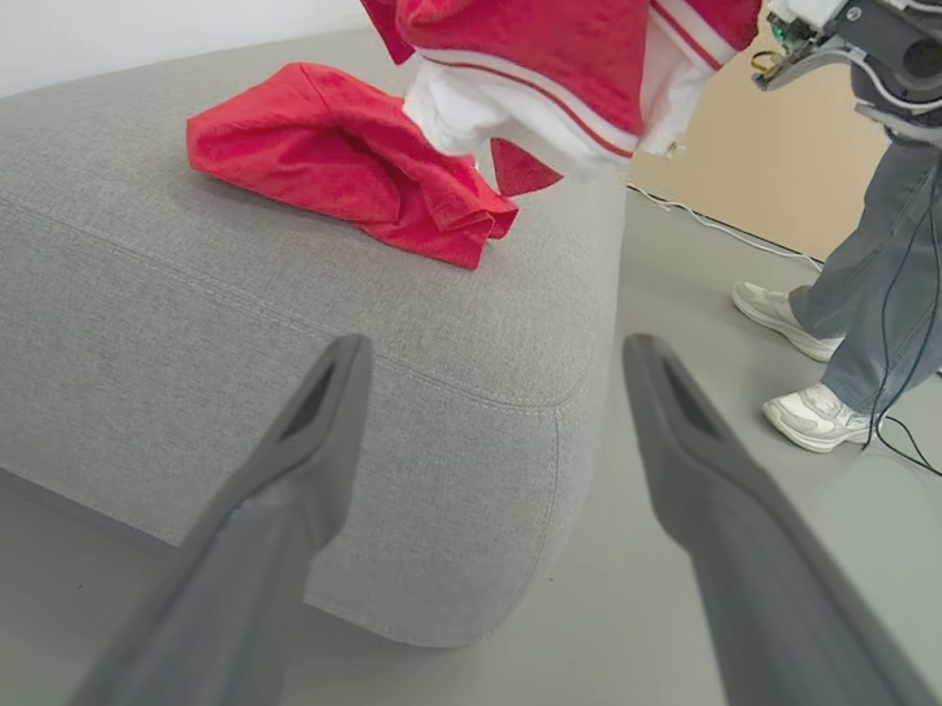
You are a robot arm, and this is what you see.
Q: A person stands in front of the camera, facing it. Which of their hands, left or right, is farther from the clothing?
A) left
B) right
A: A
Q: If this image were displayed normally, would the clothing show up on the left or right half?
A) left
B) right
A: A
